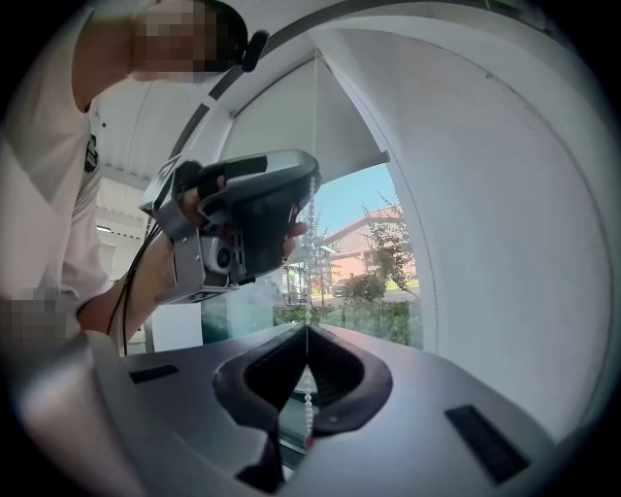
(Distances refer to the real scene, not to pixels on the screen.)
Q: What is the distance between the spot at <327, 340> and the spot at <284, 163>, measured point to point? No need to be exact. Spell it out.
A: Thirteen centimetres.
Q: From where this photo was taken, how far away is the spot at <284, 163>? No need to be exact. Spell it out.
A: Eleven centimetres.
Q: Compute the depth difference, the spot at <193, 153> minus the spot at <241, 173>. No need to be exact. Spell it out.
A: Forty-seven centimetres.
